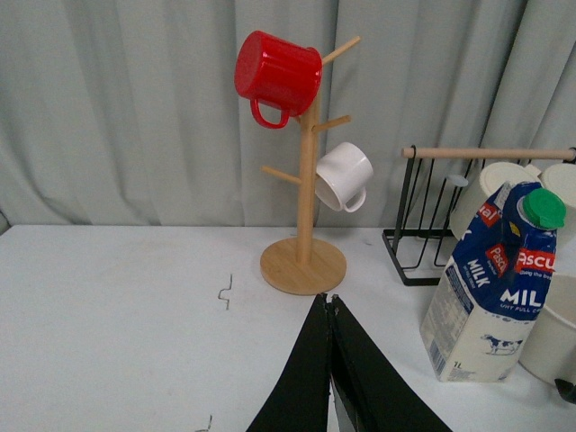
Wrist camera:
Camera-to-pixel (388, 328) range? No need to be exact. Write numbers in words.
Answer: forty-four centimetres
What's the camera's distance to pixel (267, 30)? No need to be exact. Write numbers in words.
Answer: forty-four centimetres
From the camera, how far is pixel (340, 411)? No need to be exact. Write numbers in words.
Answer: eight centimetres
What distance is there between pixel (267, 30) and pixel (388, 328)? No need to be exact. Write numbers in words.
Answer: forty centimetres
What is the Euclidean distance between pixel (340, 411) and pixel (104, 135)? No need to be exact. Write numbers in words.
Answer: fifty-four centimetres
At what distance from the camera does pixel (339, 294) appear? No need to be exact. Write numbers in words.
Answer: forty-nine centimetres
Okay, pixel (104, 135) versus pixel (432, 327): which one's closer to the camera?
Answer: pixel (432, 327)
